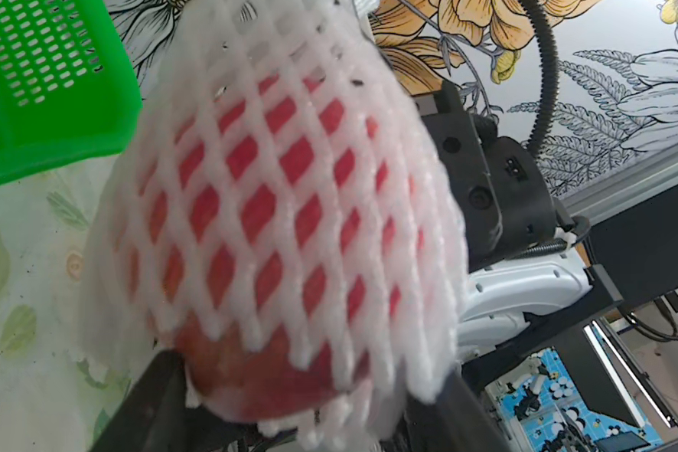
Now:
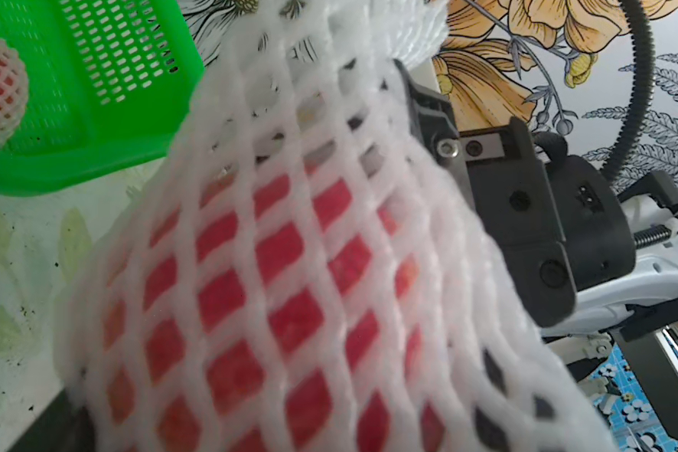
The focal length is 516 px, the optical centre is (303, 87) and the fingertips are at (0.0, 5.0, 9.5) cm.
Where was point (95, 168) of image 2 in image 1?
[11, 171]
